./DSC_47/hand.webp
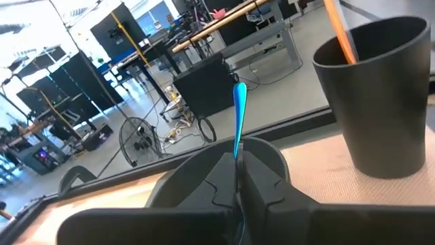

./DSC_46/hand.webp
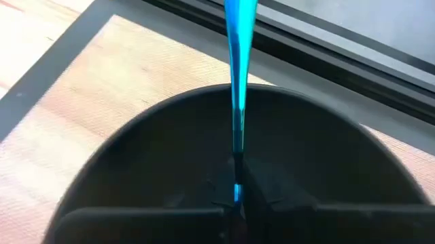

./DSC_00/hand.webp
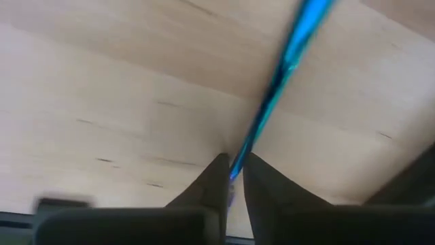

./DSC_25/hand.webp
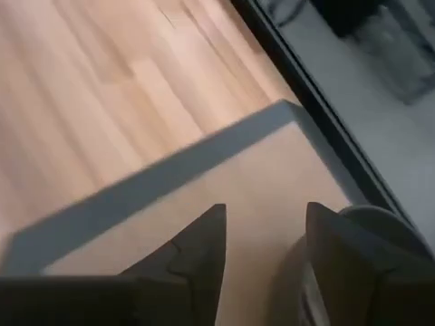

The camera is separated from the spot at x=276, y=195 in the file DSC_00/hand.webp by 65 millimeters.
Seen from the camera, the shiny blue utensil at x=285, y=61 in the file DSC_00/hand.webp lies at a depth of 82 millimeters.
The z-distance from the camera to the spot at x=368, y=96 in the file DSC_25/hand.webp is 1988 millimeters.
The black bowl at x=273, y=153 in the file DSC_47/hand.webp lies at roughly 209 millimeters from the camera.
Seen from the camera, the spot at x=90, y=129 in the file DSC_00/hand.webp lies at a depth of 97 millimeters.
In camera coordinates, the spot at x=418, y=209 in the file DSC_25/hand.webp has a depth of 1779 millimeters.
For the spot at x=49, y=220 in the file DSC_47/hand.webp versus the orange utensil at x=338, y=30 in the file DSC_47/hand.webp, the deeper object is the spot at x=49, y=220 in the file DSC_47/hand.webp.
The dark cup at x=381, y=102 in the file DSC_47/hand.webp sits 165 millimeters from the camera.
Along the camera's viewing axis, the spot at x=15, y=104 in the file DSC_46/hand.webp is 172 millimeters out.
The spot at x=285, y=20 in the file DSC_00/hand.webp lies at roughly 74 millimeters from the camera.
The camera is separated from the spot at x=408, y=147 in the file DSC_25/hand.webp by 1987 millimeters.
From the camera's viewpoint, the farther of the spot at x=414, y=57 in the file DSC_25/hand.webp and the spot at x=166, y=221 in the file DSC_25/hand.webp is the spot at x=414, y=57 in the file DSC_25/hand.webp.
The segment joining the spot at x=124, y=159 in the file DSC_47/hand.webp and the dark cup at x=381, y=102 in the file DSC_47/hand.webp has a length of 3069 millimeters.
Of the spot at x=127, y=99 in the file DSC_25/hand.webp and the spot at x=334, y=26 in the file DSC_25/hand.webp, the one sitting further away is the spot at x=334, y=26 in the file DSC_25/hand.webp.
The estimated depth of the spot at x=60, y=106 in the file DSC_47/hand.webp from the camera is 4180 millimeters.
